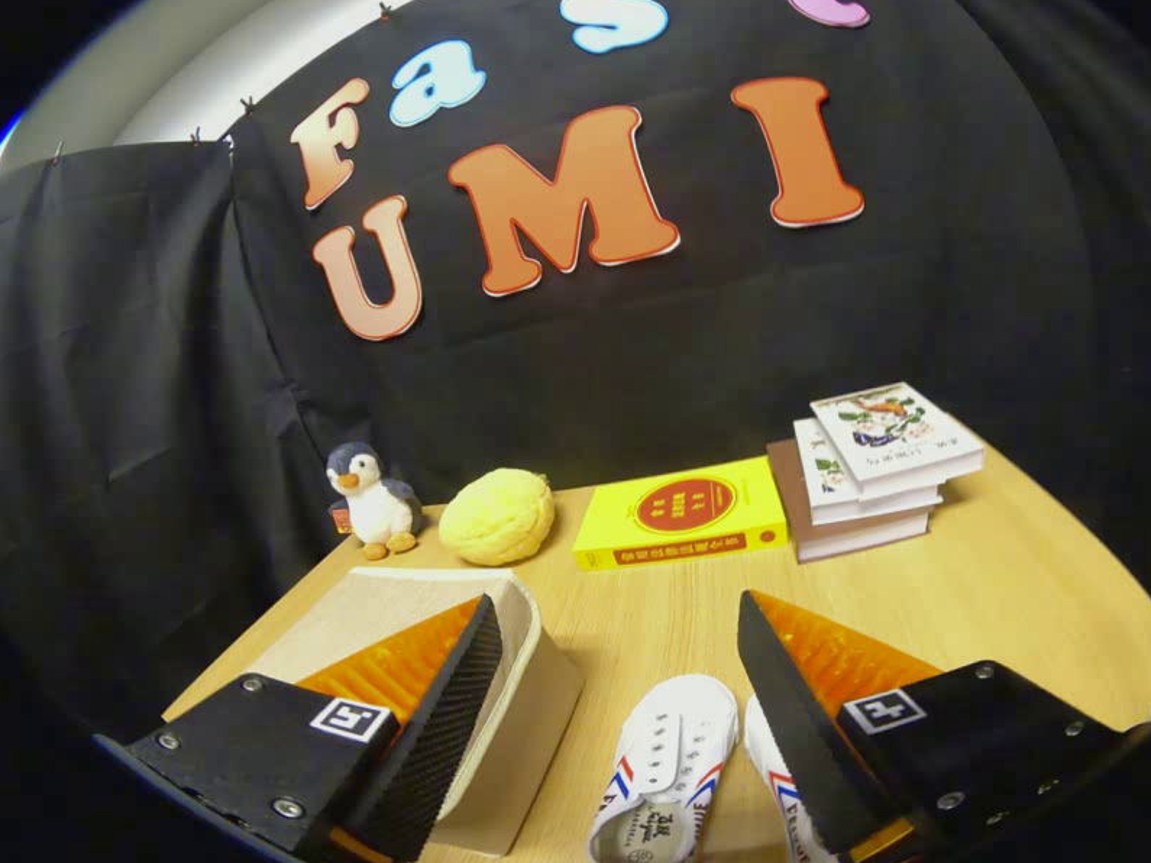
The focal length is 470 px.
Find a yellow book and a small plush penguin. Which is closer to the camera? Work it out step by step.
Yellow book: at (684, 513), depth ~ 57.6 cm
Small plush penguin: at (374, 500), depth ~ 71.9 cm
Compare the depths: 57.6 < 71.9
Closer: yellow book
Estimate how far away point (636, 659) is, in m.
0.40
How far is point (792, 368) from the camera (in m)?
0.76
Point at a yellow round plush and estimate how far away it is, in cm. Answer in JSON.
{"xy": [497, 516], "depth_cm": 59.3}
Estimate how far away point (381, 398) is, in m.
1.00
